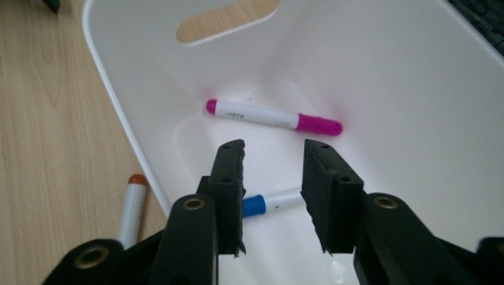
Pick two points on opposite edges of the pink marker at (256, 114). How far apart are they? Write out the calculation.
Physical span ≈ 13.9 cm
Opposite edges: (204, 105), (343, 130)
Apparent span = √((343 - 204)² + (130 - 105)²) = 141 px
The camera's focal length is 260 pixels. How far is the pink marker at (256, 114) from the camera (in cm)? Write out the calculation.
Depth = focal length · physical span / apparent span = 260 · 13.9 / 141 = 25.6 cm
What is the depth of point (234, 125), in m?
0.255
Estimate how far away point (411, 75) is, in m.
0.182
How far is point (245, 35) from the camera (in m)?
0.202
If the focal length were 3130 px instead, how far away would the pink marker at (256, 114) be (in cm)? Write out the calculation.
Depth = focal length · physical span / apparent span = 3130 · 13.9 / 141 = 308.6 cm
